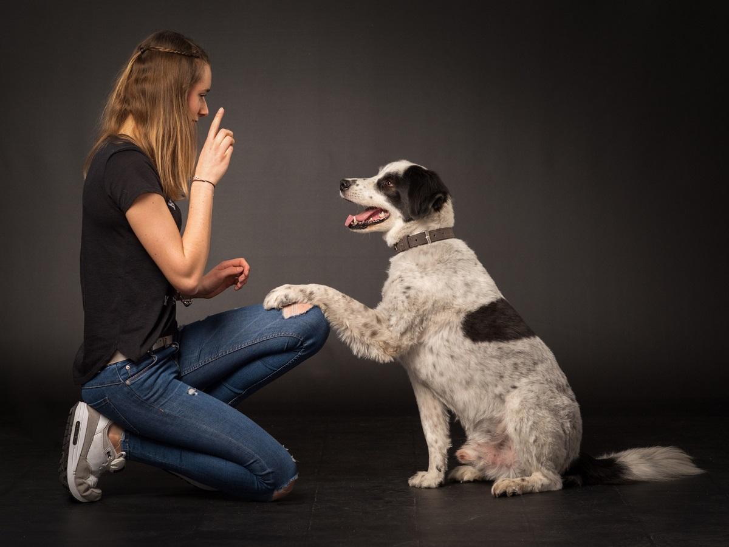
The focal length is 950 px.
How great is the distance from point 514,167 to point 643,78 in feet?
3.12

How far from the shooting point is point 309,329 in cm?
349

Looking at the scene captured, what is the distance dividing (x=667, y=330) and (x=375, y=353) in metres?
2.84

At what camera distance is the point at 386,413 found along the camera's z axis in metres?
4.84

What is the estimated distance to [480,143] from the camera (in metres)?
5.84

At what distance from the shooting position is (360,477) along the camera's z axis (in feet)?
12.2

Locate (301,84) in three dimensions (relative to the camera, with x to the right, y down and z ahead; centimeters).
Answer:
(-38, -114, 577)

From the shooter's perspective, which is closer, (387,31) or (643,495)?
(643,495)

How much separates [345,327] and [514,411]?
701 millimetres

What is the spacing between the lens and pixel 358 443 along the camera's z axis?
14.0 ft

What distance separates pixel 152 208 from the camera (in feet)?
10.0

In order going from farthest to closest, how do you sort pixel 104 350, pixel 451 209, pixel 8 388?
pixel 8 388, pixel 451 209, pixel 104 350

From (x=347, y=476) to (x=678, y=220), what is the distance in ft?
10.4

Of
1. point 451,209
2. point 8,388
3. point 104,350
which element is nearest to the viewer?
point 104,350

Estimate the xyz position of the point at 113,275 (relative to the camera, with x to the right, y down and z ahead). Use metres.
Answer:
(-0.82, 0.01, 3.13)

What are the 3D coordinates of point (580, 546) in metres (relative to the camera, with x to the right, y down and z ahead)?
(0.65, 0.82, 2.88)

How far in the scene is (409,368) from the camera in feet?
12.3

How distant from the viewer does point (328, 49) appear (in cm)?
575

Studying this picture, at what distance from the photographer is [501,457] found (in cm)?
362

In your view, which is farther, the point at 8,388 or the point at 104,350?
the point at 8,388

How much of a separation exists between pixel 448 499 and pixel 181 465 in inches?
37.5

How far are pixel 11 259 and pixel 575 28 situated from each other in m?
3.72

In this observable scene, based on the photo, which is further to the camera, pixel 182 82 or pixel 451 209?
pixel 451 209
